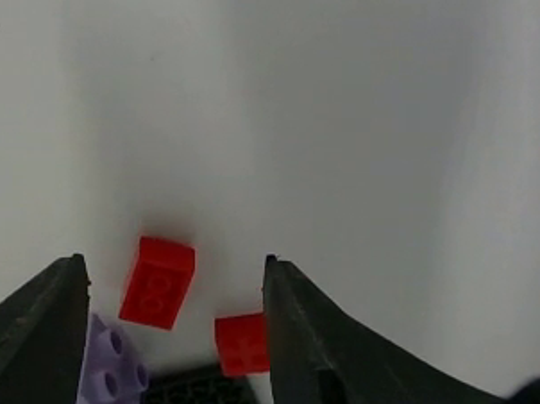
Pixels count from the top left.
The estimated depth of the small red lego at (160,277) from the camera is 19.3 centimetres.
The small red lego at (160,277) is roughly 1.6 centimetres across.
